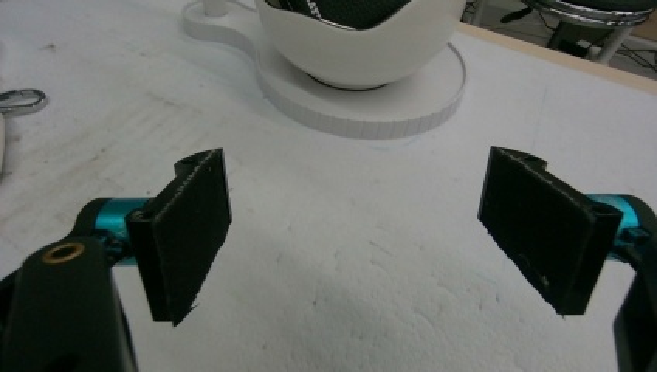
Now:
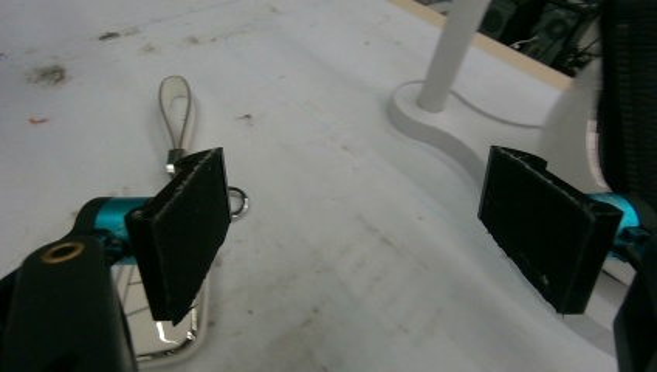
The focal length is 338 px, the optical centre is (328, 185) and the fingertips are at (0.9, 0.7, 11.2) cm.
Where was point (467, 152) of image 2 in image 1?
[242, 39]
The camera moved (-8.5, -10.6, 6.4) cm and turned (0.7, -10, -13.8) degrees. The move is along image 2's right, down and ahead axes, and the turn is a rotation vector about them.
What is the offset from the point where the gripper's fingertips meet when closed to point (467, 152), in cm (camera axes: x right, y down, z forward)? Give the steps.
Same point in image 1: (242, 39)
Lens distortion: small
Corrected for the turn = (242, 39) rotated by (-0.7, 10, 13.8) degrees = (338, 38)
Disparity in x = 338 - 467 = -129 px
Pixels from centre = 338 - 328 = 10 px
Depth = (focal length × move right - pixels from centre × move ahead) / disparity = (338 × (-8.5) - 10 × 6.4) / (-129) = (-2873 - 64) / (-129) = -2937 / (-129) = 22.8 cm
Right of the camera = (x - centre x) × depth / focal length = (467 - 328) × 22.8 / 338 = 9.4 cm
Down from the camera = (y - centre y) × depth / focal length = (152 - 185) × 22.8 / 338 = -2.2 cm
From the fingertips = (right, down, depth) - fingertips = (9.4, -2.2, 22.8) - (0.9, 0.7, 11.2) = (8.5, -2.9, 11.6) cm
Between the fingers? no
